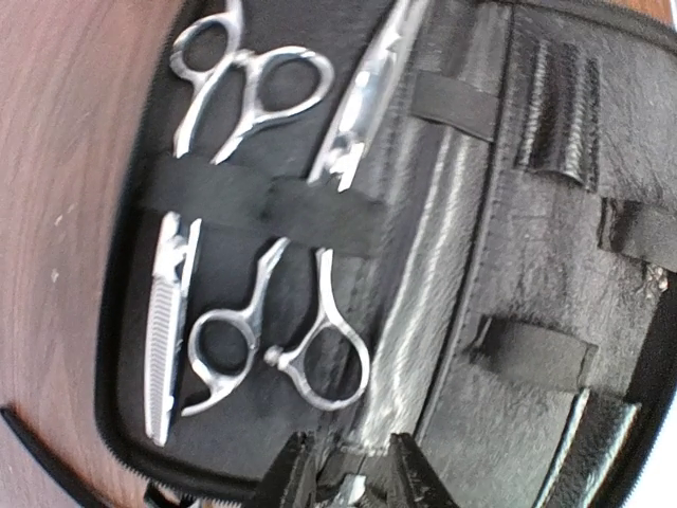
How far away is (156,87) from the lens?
0.096 meters

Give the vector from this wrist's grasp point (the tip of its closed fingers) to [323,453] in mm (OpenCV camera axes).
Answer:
(-10, 16, 25)

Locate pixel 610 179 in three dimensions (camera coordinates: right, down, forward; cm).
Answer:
(8.9, -2.9, 9.6)

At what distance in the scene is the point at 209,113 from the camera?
100 millimetres

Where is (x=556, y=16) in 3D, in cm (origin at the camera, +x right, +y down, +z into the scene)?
(8.0, -9.6, 9.8)

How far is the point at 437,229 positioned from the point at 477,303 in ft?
0.090

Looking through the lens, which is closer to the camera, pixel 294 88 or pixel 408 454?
pixel 408 454

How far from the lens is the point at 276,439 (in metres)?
0.116

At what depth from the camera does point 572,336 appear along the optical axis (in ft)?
0.329

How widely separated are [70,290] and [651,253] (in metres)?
0.206

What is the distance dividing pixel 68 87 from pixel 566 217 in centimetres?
19.3

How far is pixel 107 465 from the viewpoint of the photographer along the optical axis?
11.8 centimetres

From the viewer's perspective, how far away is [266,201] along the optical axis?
10.5cm

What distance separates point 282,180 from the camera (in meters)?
0.105

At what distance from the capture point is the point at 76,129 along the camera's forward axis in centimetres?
10.4

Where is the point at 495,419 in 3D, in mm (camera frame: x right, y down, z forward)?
(51, 53, 108)

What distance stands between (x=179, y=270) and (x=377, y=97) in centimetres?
8.2

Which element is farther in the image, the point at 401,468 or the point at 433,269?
the point at 433,269

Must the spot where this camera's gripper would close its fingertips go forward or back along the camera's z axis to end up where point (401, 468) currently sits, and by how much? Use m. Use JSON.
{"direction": "back", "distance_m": 0.019}

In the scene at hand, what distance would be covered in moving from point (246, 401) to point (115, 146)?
0.103 metres

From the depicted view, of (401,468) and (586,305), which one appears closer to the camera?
(401,468)

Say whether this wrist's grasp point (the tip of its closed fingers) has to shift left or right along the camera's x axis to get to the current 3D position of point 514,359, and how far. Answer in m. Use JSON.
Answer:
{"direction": "right", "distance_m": 0.050}

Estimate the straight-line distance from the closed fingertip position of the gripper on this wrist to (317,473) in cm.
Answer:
3.7

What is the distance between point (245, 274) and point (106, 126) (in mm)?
80

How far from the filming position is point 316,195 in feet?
0.336
